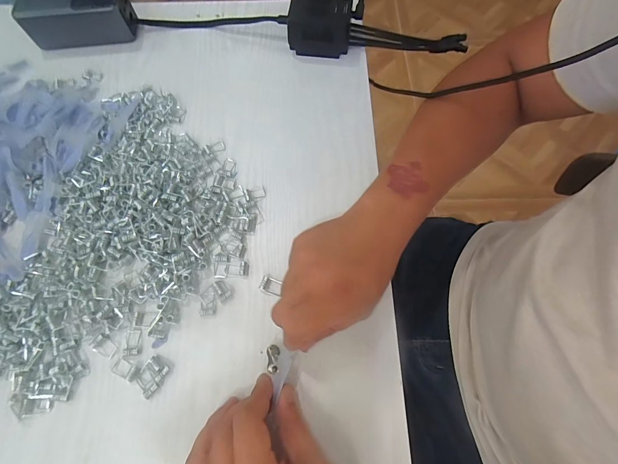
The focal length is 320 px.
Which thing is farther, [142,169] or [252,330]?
[142,169]

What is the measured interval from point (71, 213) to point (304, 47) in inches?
13.35

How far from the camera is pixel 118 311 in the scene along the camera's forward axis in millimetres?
307

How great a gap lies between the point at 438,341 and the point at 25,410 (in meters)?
0.42

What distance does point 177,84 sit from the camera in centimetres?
41.1

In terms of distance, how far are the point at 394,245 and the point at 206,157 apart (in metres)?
0.23

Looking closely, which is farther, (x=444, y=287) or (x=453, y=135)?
(x=444, y=287)

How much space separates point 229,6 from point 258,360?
48.6cm

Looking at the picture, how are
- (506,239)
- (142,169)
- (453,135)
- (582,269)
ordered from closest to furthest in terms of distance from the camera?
(582,269), (453,135), (142,169), (506,239)

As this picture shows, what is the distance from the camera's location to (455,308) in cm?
42.3

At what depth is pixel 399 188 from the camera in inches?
11.79

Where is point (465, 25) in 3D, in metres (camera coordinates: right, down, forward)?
(0.856, -1.133, 1.754)

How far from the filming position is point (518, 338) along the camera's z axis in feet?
0.98

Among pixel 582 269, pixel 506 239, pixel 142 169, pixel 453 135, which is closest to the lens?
pixel 582 269

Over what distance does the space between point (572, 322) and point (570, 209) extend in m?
0.12

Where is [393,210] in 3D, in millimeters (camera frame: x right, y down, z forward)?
(76, -20, 292)

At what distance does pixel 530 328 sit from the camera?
285mm

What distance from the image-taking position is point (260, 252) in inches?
13.06

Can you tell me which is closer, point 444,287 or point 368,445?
point 368,445

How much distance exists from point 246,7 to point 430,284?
0.48 metres

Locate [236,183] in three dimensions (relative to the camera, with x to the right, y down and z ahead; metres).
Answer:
(-0.081, -0.055, 0.361)

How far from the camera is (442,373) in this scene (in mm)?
395

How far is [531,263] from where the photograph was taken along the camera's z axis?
0.30 m
